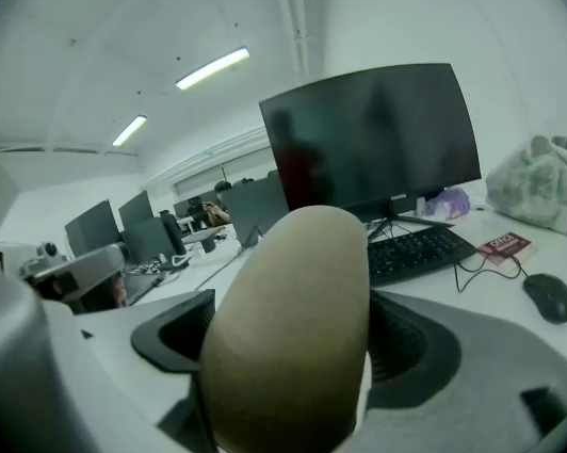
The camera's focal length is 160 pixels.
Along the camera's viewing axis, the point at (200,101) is 2.6 meters out.
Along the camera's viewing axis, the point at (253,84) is 2.4 meters out.
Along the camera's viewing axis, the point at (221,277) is 0.5 meters out.
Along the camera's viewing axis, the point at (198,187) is 3.9 meters out.
